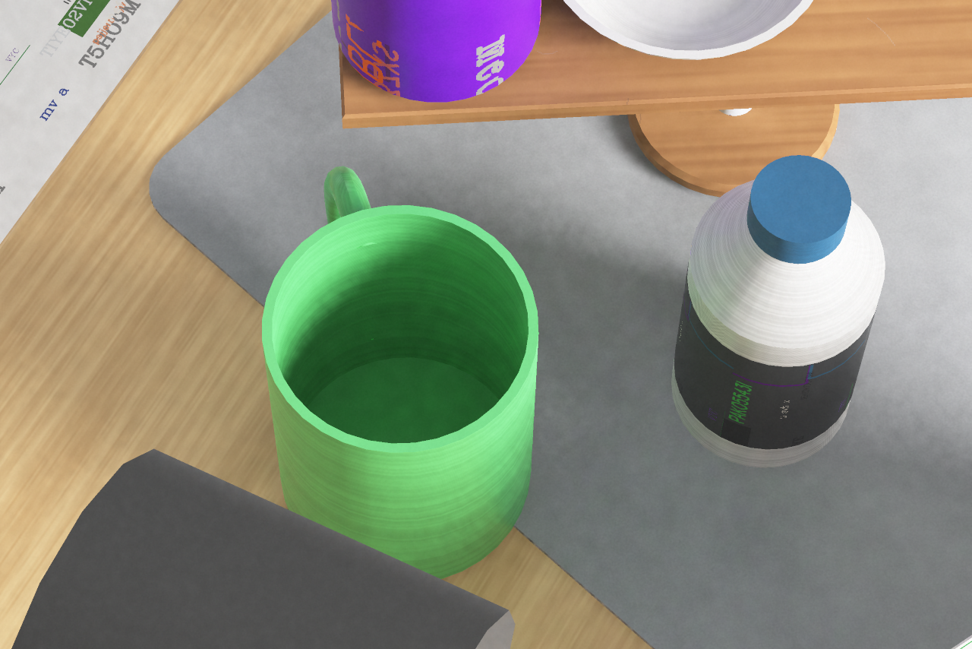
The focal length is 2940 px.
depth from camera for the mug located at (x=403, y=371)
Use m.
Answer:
Approximately 0.985 m
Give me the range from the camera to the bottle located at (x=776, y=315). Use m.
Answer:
Approximately 0.890 m
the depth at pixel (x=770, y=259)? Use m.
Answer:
Approximately 0.882 m
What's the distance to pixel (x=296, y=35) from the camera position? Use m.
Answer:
Approximately 1.051 m
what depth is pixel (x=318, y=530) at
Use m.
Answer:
Approximately 0.550 m
